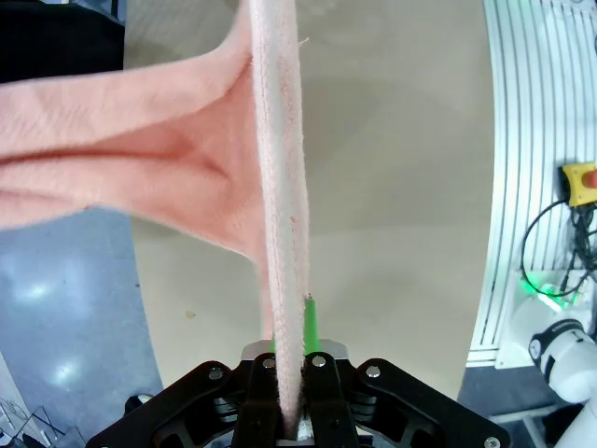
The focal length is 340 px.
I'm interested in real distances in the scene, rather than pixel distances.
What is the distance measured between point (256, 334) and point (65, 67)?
542mm

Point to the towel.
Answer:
(280, 186)

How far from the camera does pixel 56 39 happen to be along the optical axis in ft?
1.173

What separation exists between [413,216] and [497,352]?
446 mm

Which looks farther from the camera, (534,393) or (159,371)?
(534,393)

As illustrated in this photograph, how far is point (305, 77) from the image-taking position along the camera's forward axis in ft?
1.489

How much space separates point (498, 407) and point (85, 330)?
2.588m

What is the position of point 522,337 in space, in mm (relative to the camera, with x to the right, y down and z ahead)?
(470, 225, 570)

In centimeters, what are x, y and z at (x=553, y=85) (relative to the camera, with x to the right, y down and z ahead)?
(52.1, -29.3, 50.0)

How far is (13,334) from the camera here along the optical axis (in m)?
2.000

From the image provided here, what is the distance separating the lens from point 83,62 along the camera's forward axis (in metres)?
0.419

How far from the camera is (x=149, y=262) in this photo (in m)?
0.568

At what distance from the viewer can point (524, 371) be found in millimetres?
1474

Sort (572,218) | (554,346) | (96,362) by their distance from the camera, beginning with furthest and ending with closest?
(96,362) > (572,218) > (554,346)

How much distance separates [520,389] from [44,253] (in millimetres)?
3016

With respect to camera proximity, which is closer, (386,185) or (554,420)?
(386,185)

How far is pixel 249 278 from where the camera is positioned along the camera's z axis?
0.541 metres

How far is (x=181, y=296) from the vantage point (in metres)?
0.572
